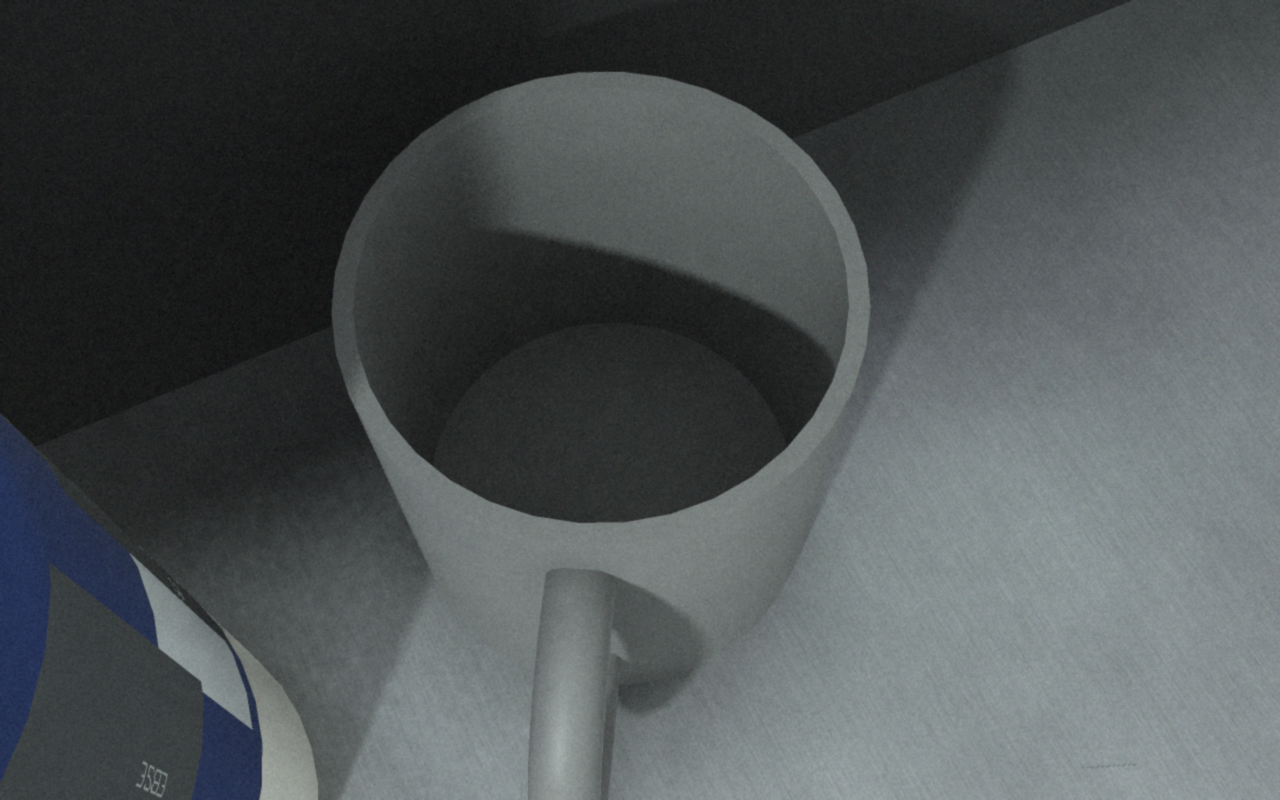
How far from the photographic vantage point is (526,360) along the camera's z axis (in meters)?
0.276

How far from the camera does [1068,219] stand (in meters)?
0.294

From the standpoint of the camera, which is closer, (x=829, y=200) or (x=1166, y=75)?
(x=829, y=200)

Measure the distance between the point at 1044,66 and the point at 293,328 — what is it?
17.6cm

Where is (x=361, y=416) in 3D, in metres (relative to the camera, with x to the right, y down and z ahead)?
(-0.038, 0.002, 0.187)

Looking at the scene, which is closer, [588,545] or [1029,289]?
[588,545]

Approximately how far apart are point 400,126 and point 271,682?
99 millimetres

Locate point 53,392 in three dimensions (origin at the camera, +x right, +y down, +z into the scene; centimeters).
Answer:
(-11.1, -0.1, 25.9)

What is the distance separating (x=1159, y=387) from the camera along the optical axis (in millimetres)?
278

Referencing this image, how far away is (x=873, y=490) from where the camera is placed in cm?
26.8

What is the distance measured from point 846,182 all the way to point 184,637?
0.578 feet

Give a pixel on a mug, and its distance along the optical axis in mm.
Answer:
[602, 378], 274 mm

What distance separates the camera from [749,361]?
0.876ft

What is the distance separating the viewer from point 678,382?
0.274 metres

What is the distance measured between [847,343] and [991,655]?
3.62 inches

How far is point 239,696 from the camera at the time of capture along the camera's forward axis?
0.661ft

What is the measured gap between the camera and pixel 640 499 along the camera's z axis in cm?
26.3

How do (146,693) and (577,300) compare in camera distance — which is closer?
(146,693)
